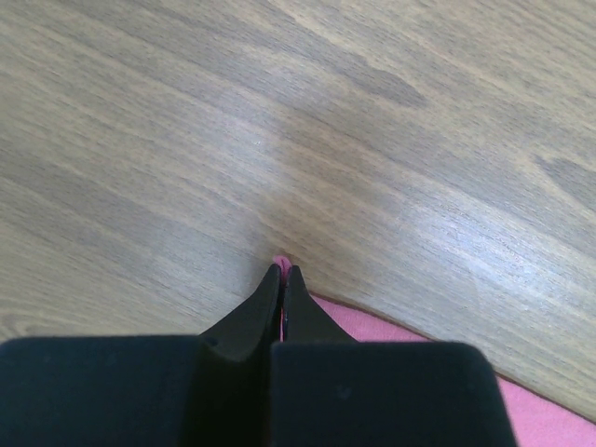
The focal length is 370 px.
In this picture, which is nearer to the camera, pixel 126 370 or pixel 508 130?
pixel 126 370

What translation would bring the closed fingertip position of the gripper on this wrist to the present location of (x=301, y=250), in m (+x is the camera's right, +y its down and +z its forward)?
(0.007, -0.010, 0.001)

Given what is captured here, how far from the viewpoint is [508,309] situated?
153 mm

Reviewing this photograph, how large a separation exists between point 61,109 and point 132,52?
1.43 inches

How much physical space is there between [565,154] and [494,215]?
3.4 centimetres

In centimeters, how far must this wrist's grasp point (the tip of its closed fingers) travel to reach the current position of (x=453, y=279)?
7.0

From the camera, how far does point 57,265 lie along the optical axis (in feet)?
0.510

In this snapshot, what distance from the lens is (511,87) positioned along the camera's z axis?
0.134 meters

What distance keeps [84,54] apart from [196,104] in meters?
0.046

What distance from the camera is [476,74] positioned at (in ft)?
0.438

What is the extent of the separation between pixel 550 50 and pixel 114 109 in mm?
165

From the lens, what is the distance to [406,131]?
5.47 inches

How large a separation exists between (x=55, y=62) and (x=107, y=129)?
30 millimetres

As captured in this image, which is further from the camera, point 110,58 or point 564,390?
point 564,390

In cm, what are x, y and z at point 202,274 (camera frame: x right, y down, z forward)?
(-4.1, 2.0, 15.4)

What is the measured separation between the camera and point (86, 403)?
0.098 feet

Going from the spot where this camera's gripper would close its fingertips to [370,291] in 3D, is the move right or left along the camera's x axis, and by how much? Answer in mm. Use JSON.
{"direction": "right", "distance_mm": 36}

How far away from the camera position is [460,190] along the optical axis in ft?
0.469

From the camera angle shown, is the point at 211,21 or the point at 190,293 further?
the point at 190,293

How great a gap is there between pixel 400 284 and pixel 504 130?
0.072 m

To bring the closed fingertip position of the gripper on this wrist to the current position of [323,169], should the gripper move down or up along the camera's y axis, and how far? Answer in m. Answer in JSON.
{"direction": "up", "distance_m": 0.041}

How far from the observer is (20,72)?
0.138 metres

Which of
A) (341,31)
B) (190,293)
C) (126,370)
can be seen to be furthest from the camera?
(190,293)

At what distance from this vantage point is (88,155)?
5.69 inches

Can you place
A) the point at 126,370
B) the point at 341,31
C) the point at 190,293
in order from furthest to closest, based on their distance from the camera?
the point at 190,293
the point at 341,31
the point at 126,370

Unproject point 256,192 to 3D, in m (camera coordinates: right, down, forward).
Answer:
(-0.017, -0.014, 0.146)

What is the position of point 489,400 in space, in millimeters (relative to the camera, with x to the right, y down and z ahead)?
(16, 14, 30)
